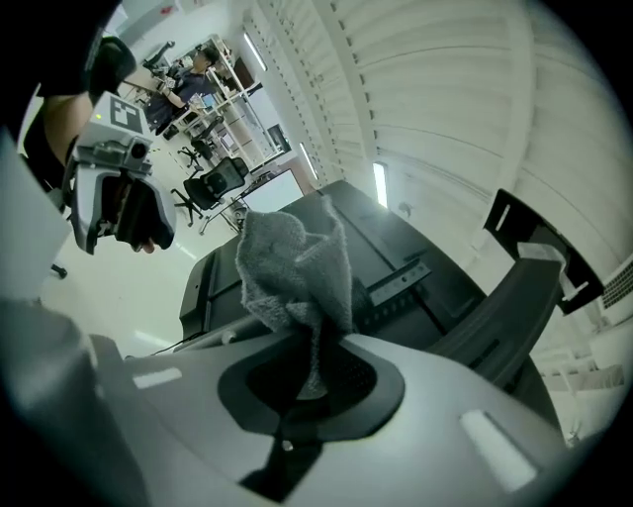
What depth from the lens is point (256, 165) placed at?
3.920 meters

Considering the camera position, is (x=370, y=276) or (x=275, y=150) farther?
(x=275, y=150)

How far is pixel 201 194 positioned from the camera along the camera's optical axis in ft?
5.559

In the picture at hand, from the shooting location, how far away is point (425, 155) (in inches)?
46.22

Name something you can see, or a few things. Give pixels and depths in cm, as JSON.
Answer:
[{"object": "cloth", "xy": [294, 269], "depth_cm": 10.8}]

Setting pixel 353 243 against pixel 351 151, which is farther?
pixel 351 151

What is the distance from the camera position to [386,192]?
157.1 cm

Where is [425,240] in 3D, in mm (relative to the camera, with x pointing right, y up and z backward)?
(236, 30, -284)

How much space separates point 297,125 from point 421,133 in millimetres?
3831

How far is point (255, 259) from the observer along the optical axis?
0.112 m

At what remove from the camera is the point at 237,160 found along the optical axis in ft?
6.297

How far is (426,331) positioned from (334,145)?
3656 mm

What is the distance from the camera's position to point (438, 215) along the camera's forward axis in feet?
4.758

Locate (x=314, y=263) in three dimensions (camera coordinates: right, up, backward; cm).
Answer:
(-0.3, -0.7, -10.3)

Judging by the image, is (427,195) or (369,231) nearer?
(369,231)

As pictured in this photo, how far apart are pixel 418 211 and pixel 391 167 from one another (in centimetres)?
71.1

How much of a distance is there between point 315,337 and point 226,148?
4.558m

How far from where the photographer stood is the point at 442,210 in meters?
1.354
